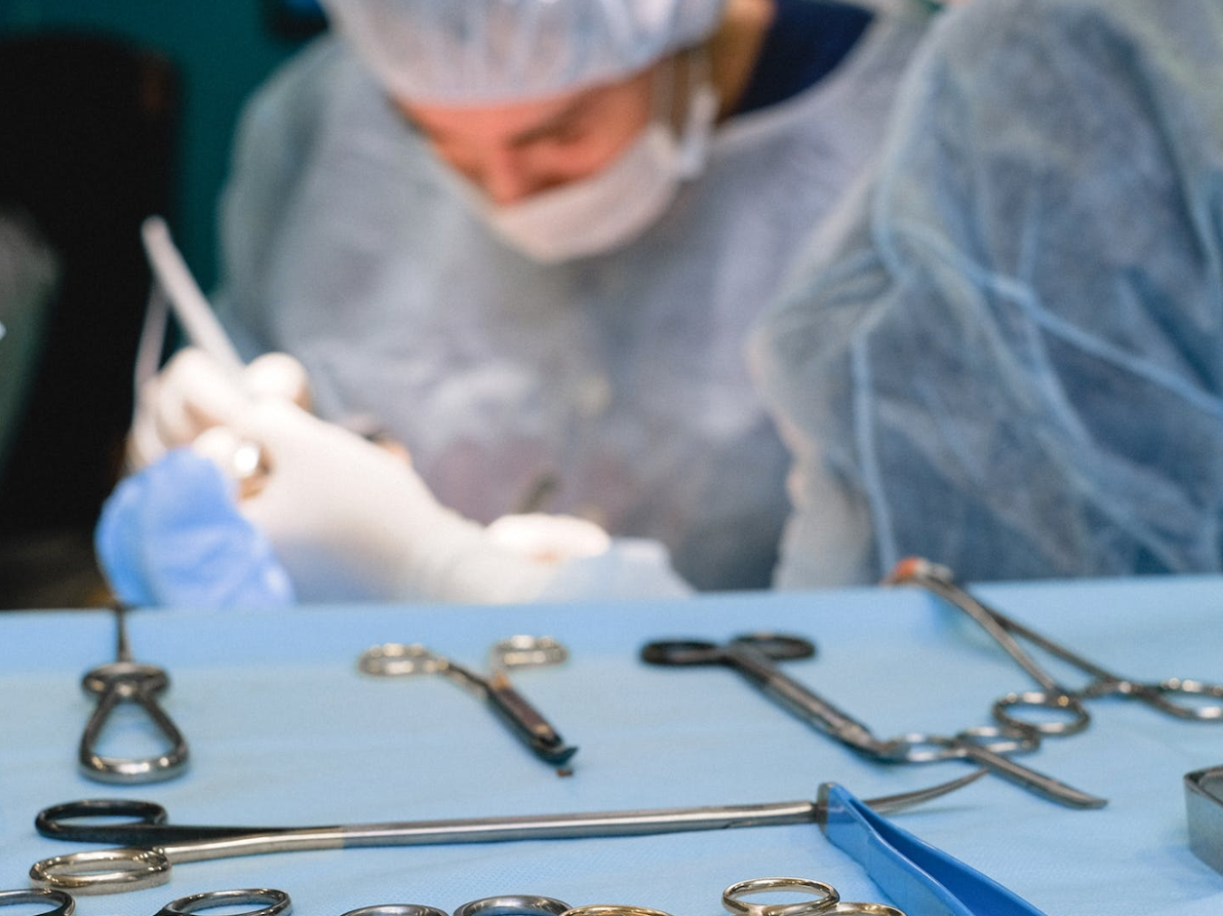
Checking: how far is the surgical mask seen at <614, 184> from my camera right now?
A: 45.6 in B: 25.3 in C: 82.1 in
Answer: A
